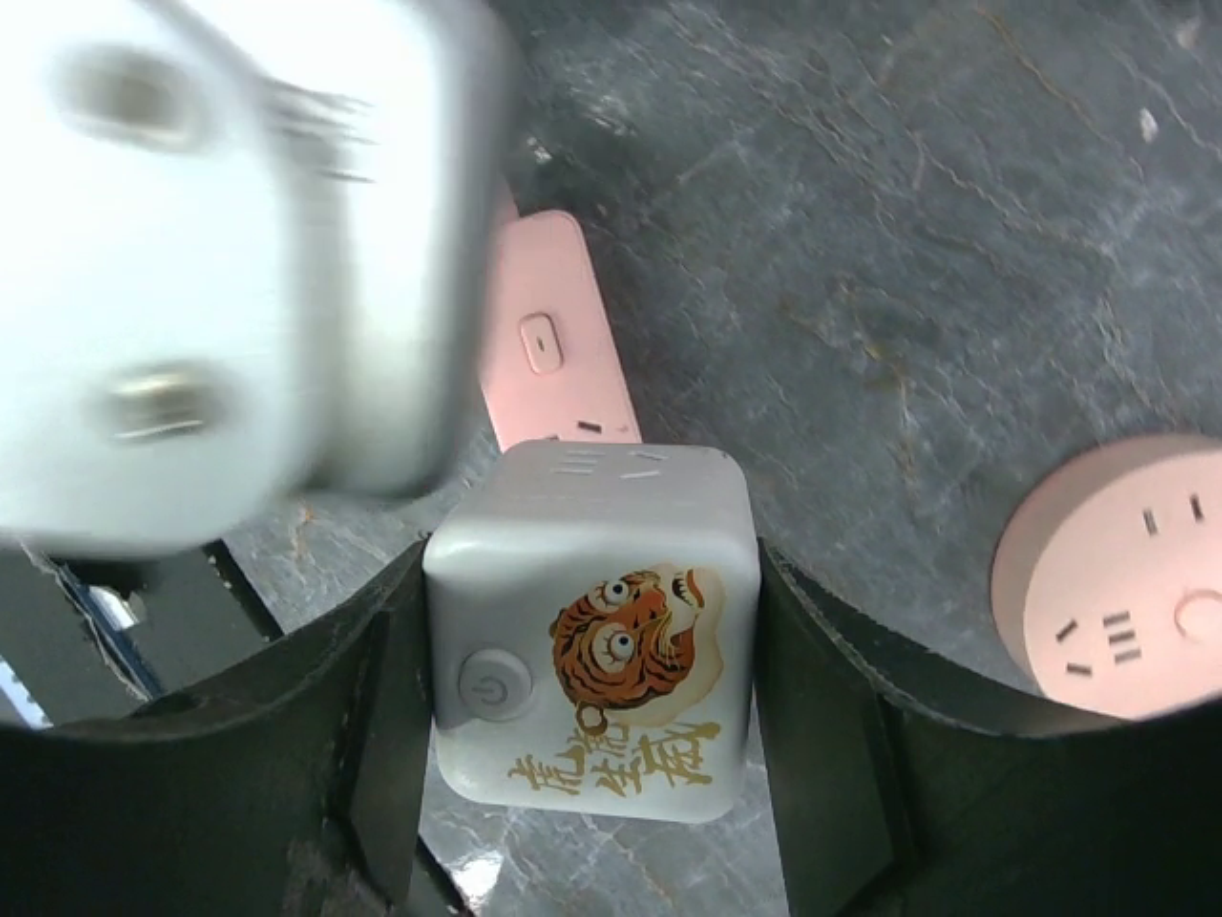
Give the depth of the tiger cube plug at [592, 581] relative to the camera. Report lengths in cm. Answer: about 12.1 centimeters
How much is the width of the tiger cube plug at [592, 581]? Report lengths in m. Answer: about 0.054 meters
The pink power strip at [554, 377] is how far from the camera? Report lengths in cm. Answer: about 23.5 centimeters
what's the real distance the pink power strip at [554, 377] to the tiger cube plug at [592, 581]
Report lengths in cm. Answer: about 12.3 centimeters
